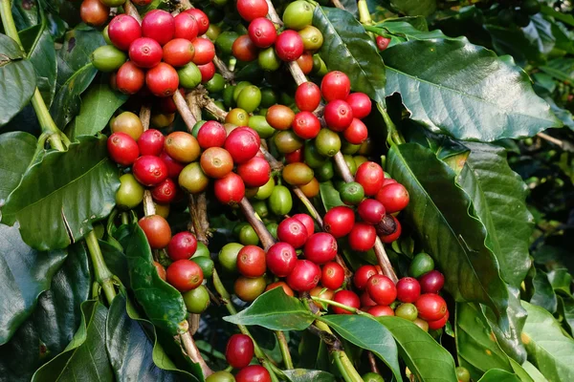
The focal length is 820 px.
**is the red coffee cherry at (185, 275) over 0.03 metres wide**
no

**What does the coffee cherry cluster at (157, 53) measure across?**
0.051 metres

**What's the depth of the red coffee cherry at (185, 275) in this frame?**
0.314 metres

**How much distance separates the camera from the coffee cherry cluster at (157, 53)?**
0.335 metres

